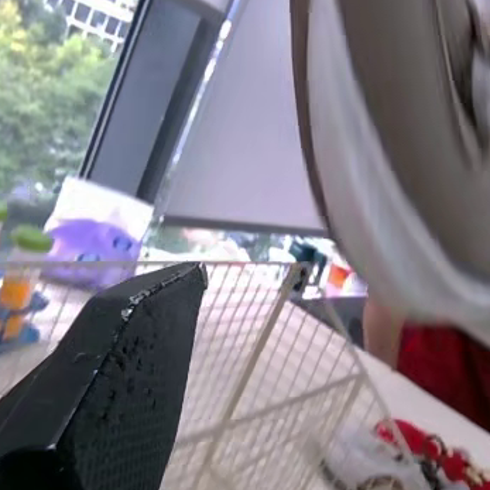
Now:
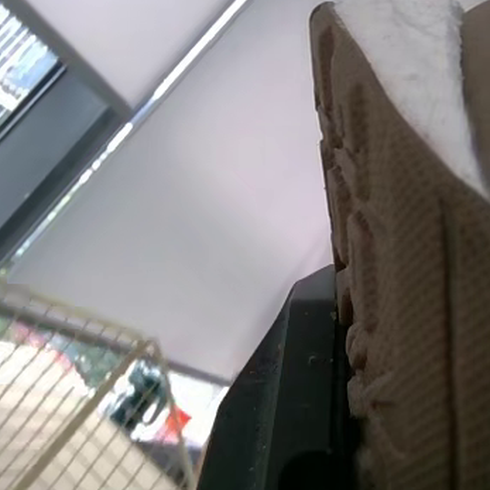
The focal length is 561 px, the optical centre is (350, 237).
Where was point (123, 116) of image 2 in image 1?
[216, 23]
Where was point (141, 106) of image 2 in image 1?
[230, 5]
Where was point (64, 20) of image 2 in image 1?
out of view
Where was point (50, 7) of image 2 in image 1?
out of view
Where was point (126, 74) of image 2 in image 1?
out of view
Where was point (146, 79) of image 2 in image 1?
out of view
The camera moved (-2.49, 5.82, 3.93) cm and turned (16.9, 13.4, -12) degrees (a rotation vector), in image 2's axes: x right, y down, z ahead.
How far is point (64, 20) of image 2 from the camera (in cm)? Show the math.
Same point in image 1: out of view, so can't triangulate
Depth by eye ~ 93.5 cm
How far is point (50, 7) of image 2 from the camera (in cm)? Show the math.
Same point in image 1: out of view, so can't triangulate
Depth by eye ~ 91.0 cm
